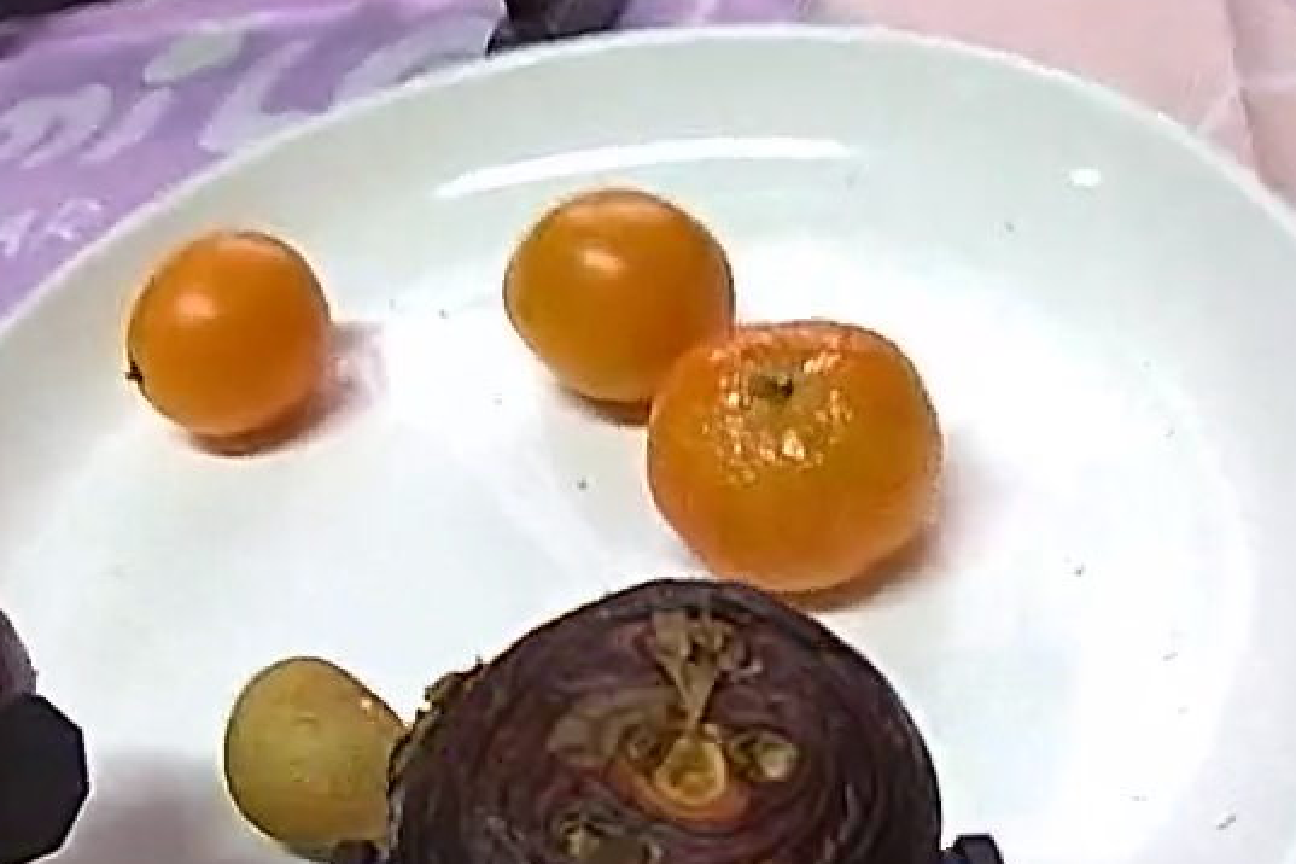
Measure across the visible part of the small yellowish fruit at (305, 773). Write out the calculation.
Actual size ≈ 2.6 cm
Endpoints: (291, 852), (327, 662)
Apparent size = √((327 − 291)² + (852 − 662)²) = 193 px
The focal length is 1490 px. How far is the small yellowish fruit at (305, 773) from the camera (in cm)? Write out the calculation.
Distance = focal length × actual size / apparent size = 1490 × 2.6 / 193 = 20.1 cm
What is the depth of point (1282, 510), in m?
0.200
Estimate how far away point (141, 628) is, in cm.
24.6
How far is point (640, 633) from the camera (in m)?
0.115
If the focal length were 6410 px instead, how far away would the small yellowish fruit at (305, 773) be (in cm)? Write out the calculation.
Distance = focal length × actual size / apparent size = 6410 × 2.6 / 193 = 86.4 cm
